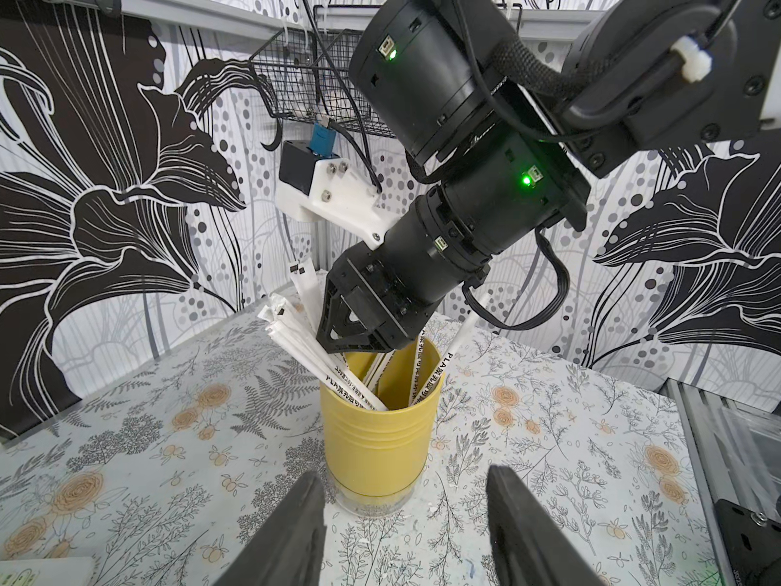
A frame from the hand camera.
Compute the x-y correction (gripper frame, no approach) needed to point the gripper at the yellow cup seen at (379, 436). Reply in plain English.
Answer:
The gripper should go 0.7 inches to the left and 5.0 inches down.
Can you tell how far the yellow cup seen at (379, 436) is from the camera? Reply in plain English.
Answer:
Its depth is about 10.4 inches.
